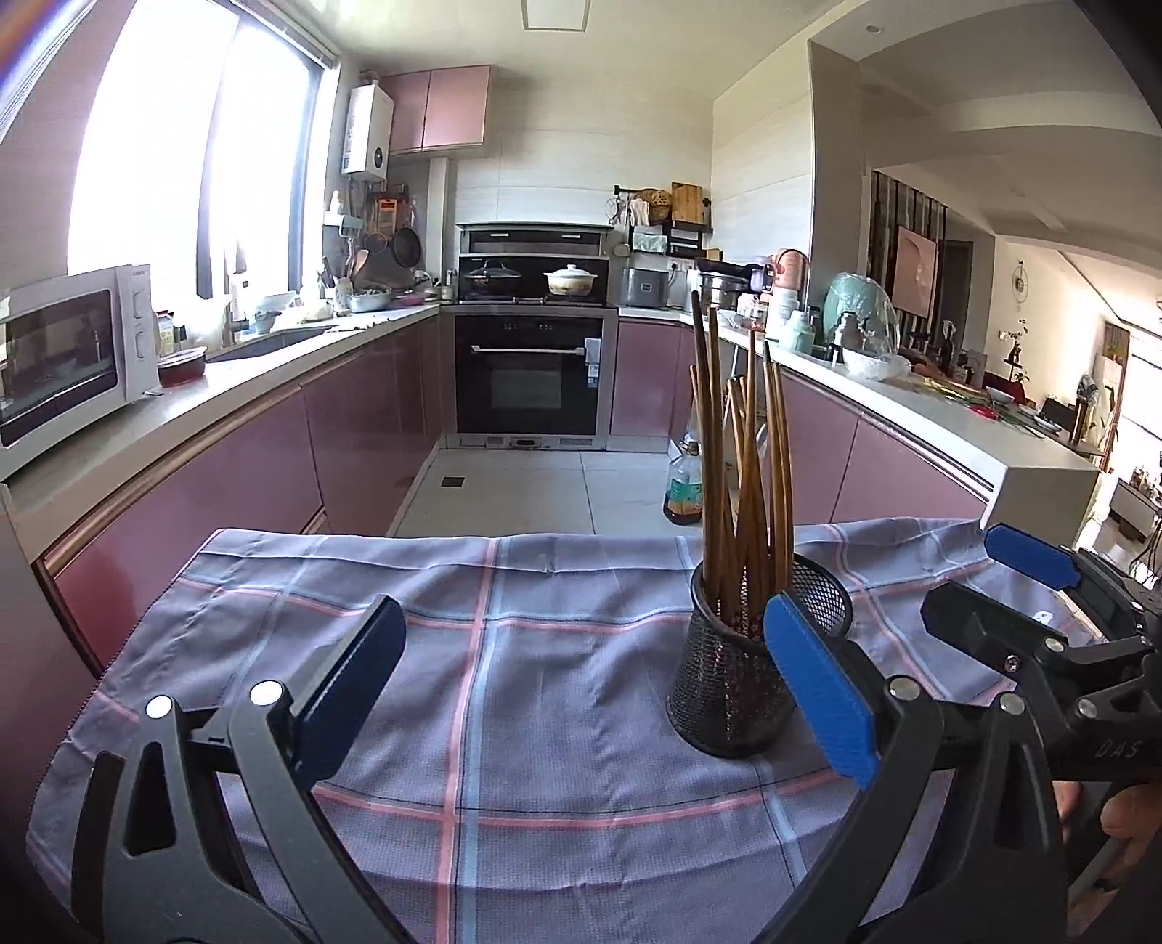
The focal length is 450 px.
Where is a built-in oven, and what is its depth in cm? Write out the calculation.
Position in the image: (534, 368)
Opposite edges: (454, 374), (612, 379)
Apparent size = √((612 − 454)² + (379 − 374)²) = 158 px
Physical size ≈ 81.8 cm
Depth = focal length × physical size / apparent size = 450 × 81.8 / 158 = 233.0 cm
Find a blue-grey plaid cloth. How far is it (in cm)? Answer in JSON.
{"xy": [518, 788], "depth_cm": 18.8}
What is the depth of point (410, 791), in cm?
17.4
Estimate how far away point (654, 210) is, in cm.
235.1
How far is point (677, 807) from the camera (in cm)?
18.0
